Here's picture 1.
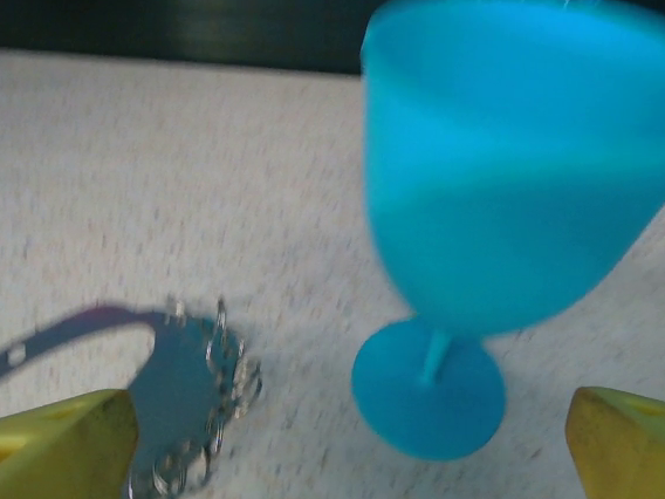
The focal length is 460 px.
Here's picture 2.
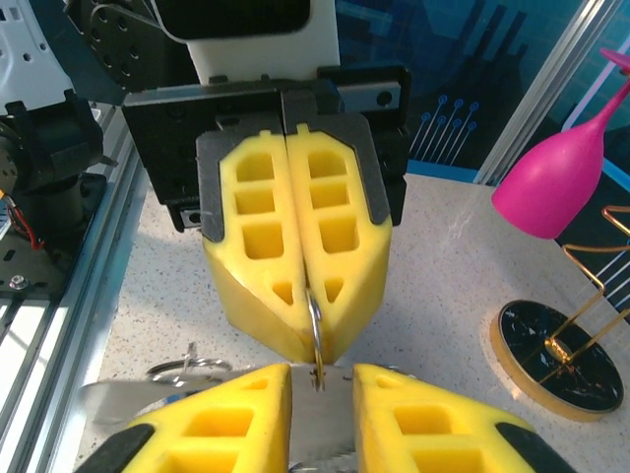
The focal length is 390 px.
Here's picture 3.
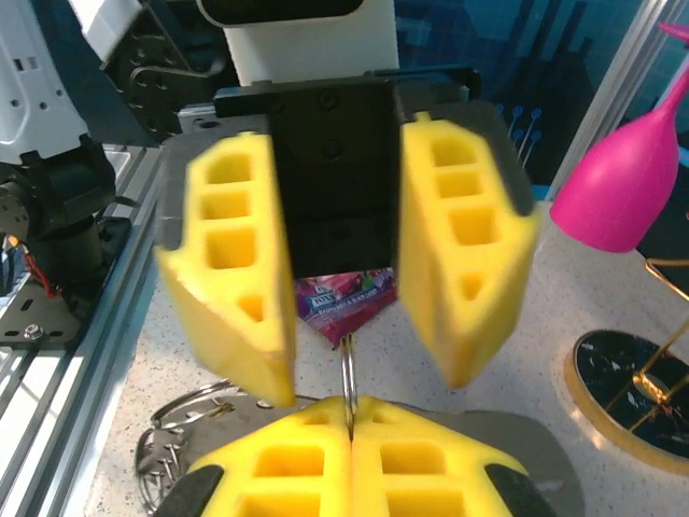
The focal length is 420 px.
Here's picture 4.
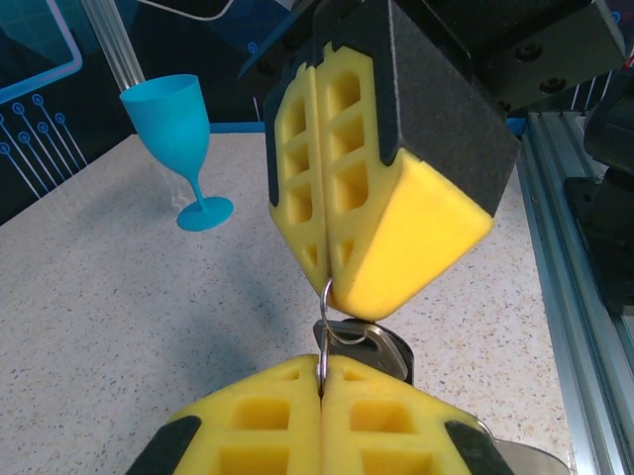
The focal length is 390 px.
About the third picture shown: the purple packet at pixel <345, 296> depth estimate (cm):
44.4
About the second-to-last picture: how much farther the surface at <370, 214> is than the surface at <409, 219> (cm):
4.1
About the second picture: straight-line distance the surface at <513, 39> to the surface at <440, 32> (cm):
14.6
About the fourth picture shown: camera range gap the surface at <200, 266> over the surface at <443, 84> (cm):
33.6
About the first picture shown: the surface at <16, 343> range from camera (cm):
24.1
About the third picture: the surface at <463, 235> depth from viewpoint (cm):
9.4
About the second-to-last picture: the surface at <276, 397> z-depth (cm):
7.8
